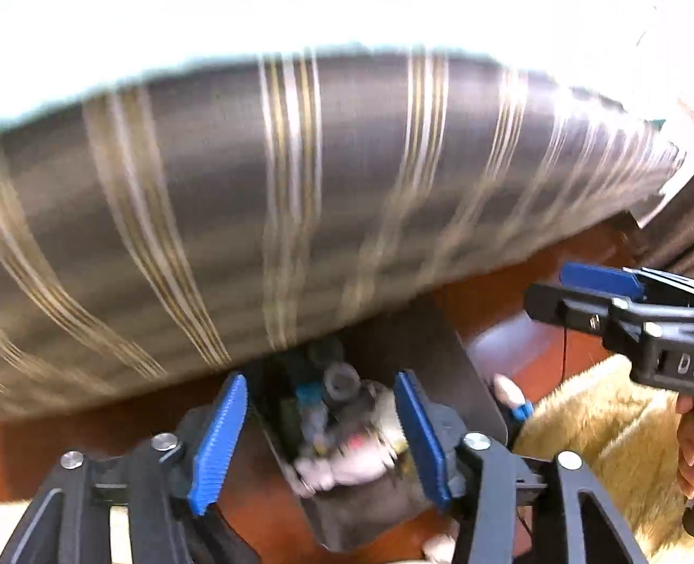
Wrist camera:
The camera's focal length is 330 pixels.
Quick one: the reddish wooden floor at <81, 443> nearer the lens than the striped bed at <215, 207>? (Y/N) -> N.
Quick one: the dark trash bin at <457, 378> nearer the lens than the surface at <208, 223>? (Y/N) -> N.
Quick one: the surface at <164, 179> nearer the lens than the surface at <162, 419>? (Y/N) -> Y.
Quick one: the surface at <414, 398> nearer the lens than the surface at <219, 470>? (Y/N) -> N.
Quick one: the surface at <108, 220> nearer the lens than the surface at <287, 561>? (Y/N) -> Y.
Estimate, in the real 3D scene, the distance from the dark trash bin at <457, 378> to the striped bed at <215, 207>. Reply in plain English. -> Roughly 28.3 centimetres in a straight line.
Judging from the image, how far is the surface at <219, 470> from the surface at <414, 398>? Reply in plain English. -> Around 6.3 centimetres, point to point.
